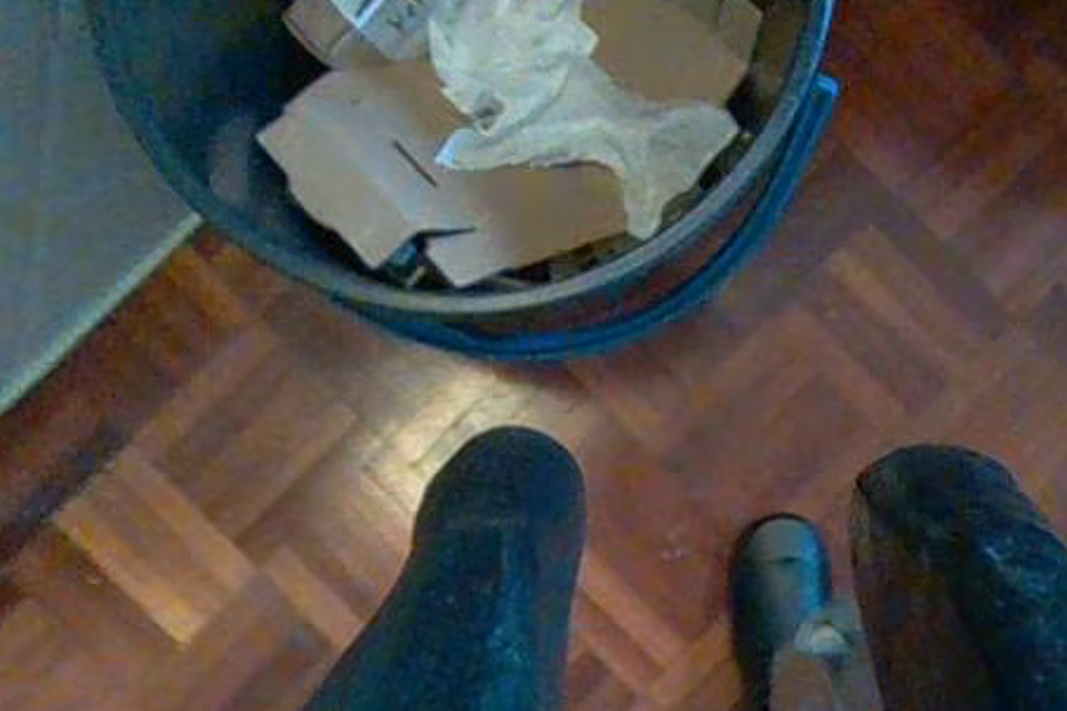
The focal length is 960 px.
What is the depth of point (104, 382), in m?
0.621
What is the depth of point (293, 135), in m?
0.436
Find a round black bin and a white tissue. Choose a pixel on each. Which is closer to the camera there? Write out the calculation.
Round black bin: at (175, 64), depth ≈ 40.2 cm
White tissue: at (514, 64), depth ≈ 46.7 cm
Compare the depths: 40.2 < 46.7
Closer: round black bin
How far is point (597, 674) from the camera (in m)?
0.642
